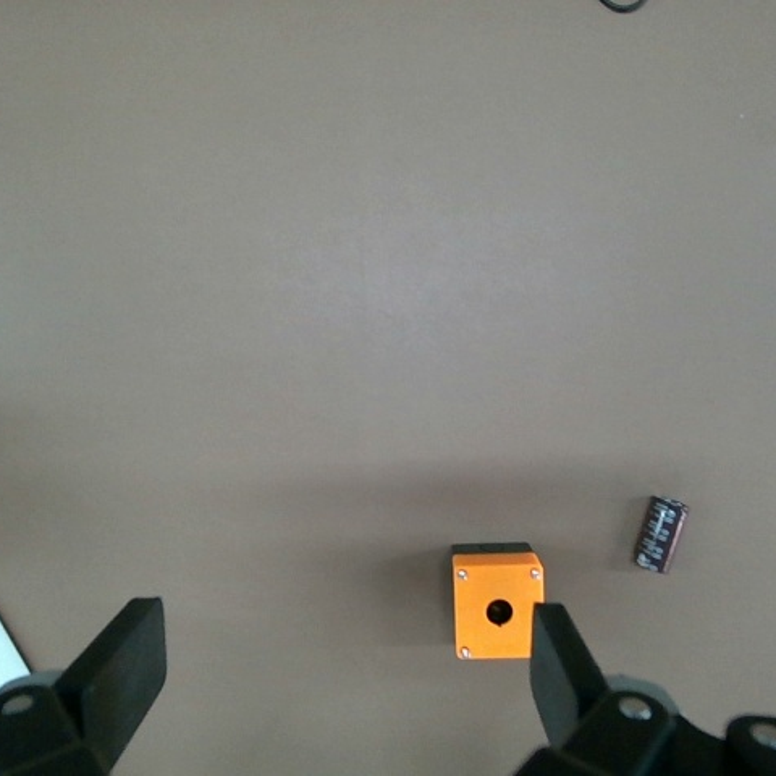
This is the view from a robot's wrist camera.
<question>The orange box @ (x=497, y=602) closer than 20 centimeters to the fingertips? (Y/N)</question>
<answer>N</answer>
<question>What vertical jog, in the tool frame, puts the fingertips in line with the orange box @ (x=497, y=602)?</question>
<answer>15.7 centimeters down</answer>
